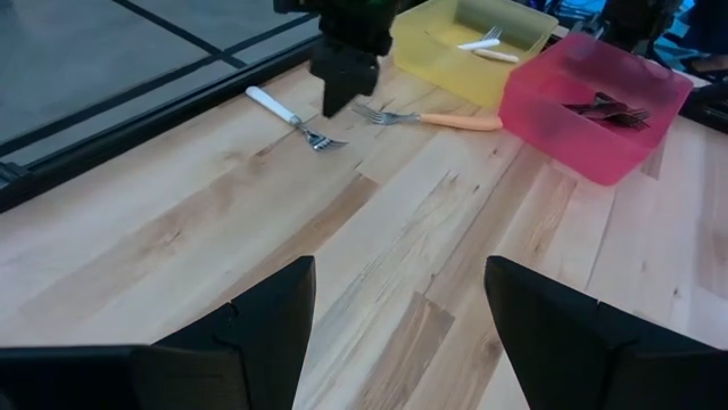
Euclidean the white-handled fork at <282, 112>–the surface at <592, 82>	51.9 cm
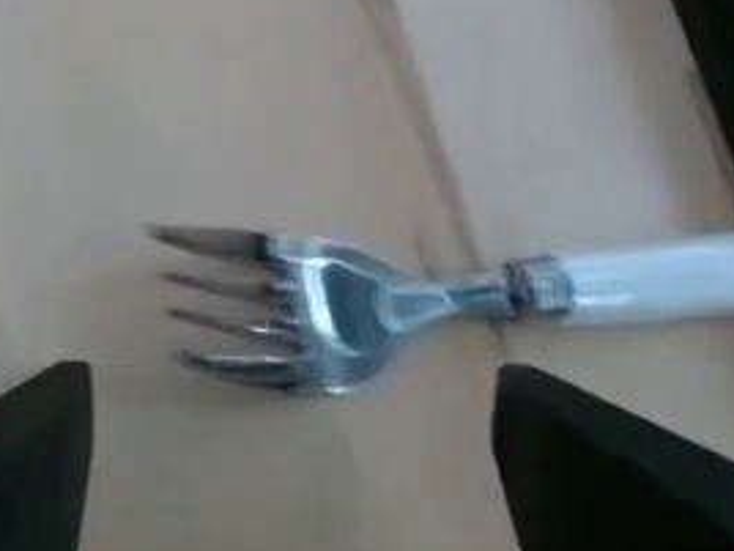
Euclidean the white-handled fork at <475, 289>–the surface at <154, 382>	6.3 cm
